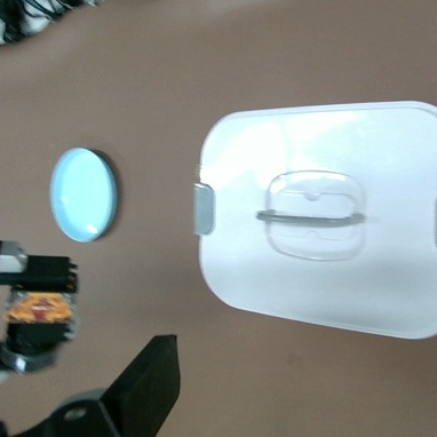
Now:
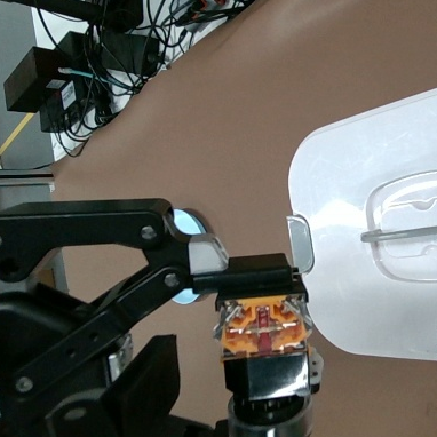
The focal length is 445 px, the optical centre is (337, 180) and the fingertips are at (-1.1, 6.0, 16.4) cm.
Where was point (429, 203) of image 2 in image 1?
[317, 196]
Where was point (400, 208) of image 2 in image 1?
[294, 196]
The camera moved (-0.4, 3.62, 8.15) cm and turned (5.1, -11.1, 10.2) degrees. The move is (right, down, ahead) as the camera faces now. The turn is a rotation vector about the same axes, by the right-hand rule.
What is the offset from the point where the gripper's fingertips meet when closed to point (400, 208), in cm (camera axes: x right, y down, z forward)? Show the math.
Match in image 1: (294, 196)
Lens distortion: small
With the camera's turn undone = (294, 196) rotated by (-5.1, 11.1, -10.2) degrees = (387, 236)
Parallax in y = 236 − 208 = 28 px
Pixels from centre = 236 − 180 = 56 px
Depth = (focal length × move down − pixels from centre × move ahead) / parallax = (445 × 3.62 − 56 × 8.15) / 28 = (1610.9 − 456.4) / 28 = 1154.5 / 28 = 41.2 cm
Right of the camera = (x − centre x) × depth / focal length = (400 − 337) × 41.2 / 445 = 5.8 cm
Down from the camera = (y − centre y) × depth / focal length = (208 − 180) × 41.2 / 445 = 2.6 cm
Offset = (right, down, depth) − fingertips = (5.8, 2.6, 41.2) − (-1.1, 6.0, 16.4) = (6.9, -3.4, 24.8) cm
Is that point where the fingertips would close? no
